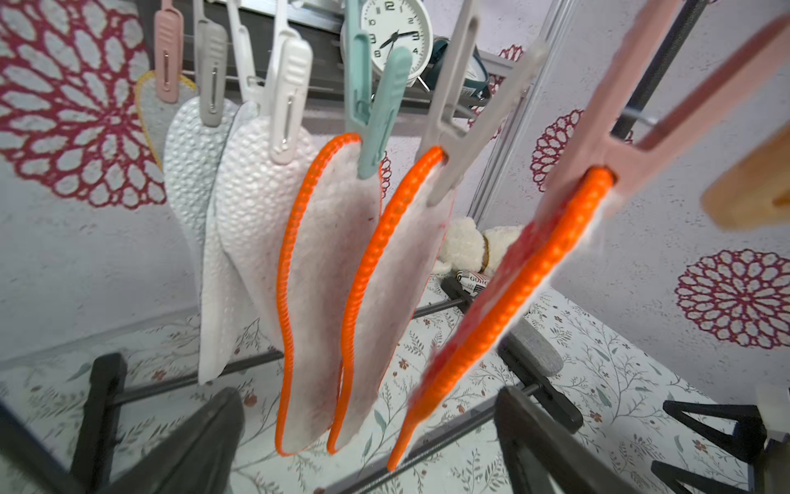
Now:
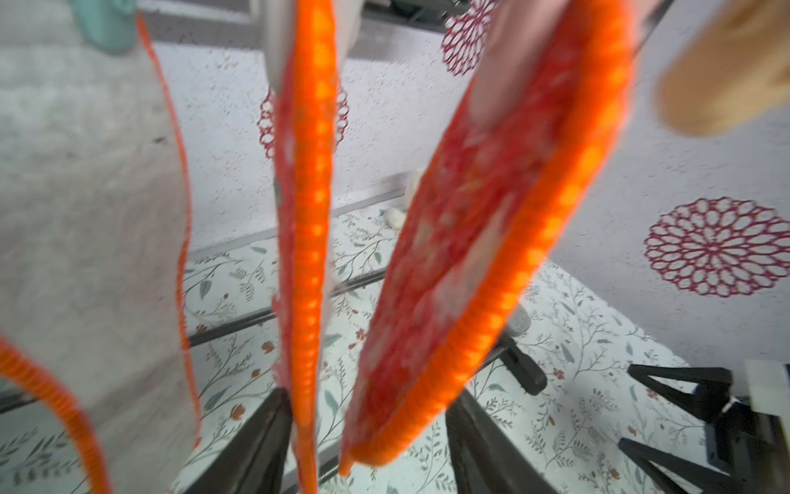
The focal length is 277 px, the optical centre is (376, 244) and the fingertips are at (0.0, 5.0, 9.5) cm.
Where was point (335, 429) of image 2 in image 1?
[384, 444]
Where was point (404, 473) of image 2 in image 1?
[447, 490]
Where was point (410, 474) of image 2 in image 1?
[453, 491]
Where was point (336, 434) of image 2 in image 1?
[385, 448]
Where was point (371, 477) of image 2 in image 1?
[418, 490]
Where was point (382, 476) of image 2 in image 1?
[428, 491]
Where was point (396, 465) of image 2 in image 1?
[440, 481]
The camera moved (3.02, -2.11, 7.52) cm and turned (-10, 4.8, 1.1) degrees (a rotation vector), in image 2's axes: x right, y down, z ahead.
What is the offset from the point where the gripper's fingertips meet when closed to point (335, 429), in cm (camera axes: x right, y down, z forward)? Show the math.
Same point in image 1: (384, 444)
Lens distortion: small
Corrected for the turn = (384, 444) rotated by (10, -4.8, -1.1) degrees = (364, 378)
Disparity in y = 378 - 429 = -51 px
Pixels from centre = 378 - 244 = 134 px
Depth = (focal length * move down - pixels from centre * move ahead) / disparity = (277 * (-2.11) - 134 * 7.52) / (-51) = (-584.47 - 1007.68) / (-51) = -1592.15 / (-51) = 31.2 cm
Right of the camera: about -4.6 cm
Down from the camera: about 19.6 cm
From the fingertips = (right, down, depth) - fingertips = (-4.6, 19.6, 31.2) - (0.0, 5.0, 9.5) = (-4.6, 14.6, 21.7) cm
Would the fingertips close on that exact spot? no
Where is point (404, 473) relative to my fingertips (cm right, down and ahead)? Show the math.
Same point in image 1: (447, 490)
Lens distortion: small
Corrected for the turn = (447, 490) rotated by (10, -4.8, -1.1) degrees = (419, 410)
Disparity in y = 410 - 473 = -63 px
Pixels from centre = 410 - 244 = 166 px
Depth = (focal length * move down - pixels from centre * move ahead) / disparity = (277 * (-2.11) - 166 * 7.52) / (-63) = (-584.47 - 1248.32) / (-63) = -1832.79 / (-63) = 29.1 cm
Right of the camera: about 3.0 cm
Down from the camera: about 22.7 cm
From the fingertips = (right, down, depth) - fingertips = (3.0, 22.7, 29.1) - (0.0, 5.0, 9.5) = (3.0, 17.7, 19.6) cm
Would the fingertips close on that exact spot? no
